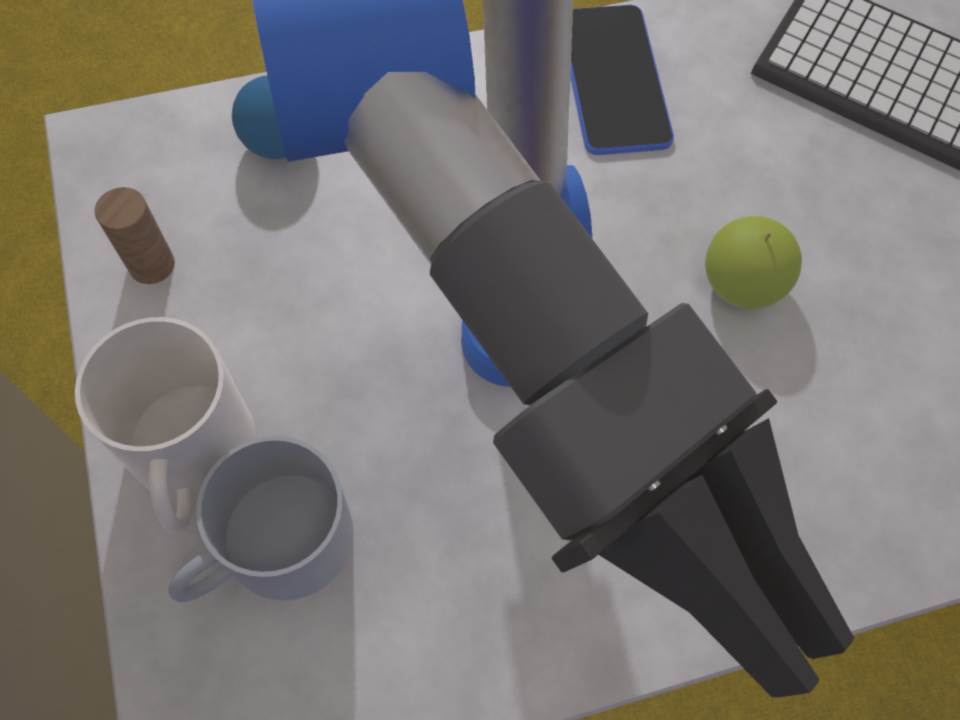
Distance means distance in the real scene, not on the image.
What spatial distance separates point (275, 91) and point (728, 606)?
0.206 m

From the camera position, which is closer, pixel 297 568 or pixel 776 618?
pixel 776 618

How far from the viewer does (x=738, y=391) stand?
11.93 inches

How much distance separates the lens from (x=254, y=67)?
6.547ft

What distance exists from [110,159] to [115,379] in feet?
0.809

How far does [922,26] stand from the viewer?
0.866 metres

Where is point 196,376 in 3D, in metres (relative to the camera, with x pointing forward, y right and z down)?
(0.692, -0.206, 0.012)

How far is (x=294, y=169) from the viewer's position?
0.796 m

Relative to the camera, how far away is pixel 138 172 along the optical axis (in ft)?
2.593

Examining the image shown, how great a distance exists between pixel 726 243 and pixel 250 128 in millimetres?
380

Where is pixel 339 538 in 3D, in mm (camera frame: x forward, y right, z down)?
(611, -90, 115)

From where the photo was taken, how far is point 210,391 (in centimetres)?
70.7

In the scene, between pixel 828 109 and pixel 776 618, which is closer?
pixel 776 618

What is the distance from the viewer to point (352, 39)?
290mm

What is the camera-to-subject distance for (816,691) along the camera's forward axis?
151.2 centimetres

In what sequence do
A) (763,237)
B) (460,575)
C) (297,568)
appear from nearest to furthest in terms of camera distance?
(297,568), (460,575), (763,237)

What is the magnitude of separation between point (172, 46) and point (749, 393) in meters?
1.978
